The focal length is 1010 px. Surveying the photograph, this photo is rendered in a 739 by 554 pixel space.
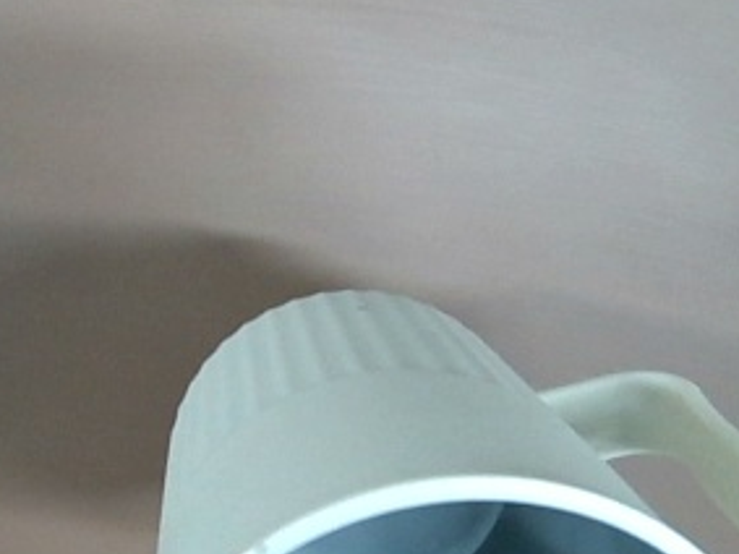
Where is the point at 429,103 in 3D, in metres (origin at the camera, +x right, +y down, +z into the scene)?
(0.016, -0.048, 0.282)

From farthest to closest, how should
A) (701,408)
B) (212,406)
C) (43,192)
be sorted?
(43,192) → (701,408) → (212,406)

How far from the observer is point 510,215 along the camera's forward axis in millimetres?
291

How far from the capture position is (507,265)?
29.4cm

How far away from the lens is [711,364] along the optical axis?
0.308 meters

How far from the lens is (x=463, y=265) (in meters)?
0.292

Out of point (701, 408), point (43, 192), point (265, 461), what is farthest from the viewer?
point (43, 192)

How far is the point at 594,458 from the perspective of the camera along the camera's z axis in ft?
0.483

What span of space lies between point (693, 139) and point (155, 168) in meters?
0.149

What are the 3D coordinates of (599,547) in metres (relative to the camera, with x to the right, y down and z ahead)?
(0.042, 0.050, 0.194)

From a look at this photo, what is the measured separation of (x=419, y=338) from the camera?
7.47 inches

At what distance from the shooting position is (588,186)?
0.293 m

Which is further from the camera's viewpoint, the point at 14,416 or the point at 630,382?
the point at 14,416

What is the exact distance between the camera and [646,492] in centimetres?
29.1

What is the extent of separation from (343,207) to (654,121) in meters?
0.089

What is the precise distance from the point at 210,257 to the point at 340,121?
0.171 feet

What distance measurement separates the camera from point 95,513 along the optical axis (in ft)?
0.955

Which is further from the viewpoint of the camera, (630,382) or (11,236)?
(11,236)

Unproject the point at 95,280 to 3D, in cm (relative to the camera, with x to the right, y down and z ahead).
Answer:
(-7.7, 0.1, 27.8)

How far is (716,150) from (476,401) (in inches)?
6.81

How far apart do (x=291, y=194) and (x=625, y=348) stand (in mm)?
106

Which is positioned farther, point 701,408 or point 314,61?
point 314,61

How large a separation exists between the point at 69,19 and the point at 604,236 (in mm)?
160
